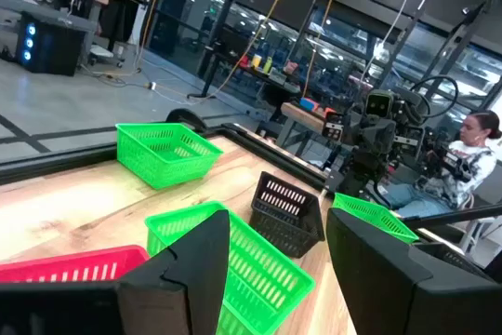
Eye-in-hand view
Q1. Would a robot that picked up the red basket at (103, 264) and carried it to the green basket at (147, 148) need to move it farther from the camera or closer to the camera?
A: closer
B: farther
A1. B

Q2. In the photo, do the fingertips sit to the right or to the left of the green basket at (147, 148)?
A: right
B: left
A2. A

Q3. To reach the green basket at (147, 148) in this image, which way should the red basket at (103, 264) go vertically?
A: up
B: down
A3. A

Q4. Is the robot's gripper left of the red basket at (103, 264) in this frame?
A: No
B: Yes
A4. A

